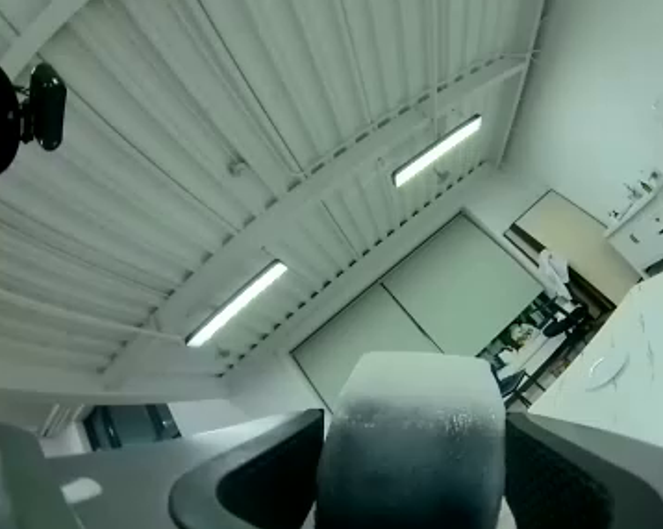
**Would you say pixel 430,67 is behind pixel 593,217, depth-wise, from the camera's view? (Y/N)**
N

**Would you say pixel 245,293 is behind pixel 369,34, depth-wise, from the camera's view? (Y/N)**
Y

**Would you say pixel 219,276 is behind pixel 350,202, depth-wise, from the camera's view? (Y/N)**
N

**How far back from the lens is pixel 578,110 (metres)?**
2.08

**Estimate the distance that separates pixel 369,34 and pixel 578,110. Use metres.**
2.43

